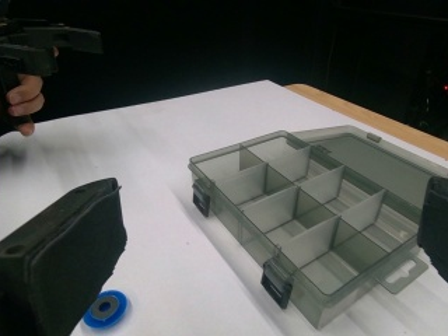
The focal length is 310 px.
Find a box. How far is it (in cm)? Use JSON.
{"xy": [336, 217], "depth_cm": 24.5}
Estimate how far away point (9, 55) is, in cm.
27.4
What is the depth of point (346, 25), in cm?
156.6
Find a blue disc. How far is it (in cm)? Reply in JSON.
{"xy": [107, 311], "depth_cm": 21.1}
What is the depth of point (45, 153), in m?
0.406
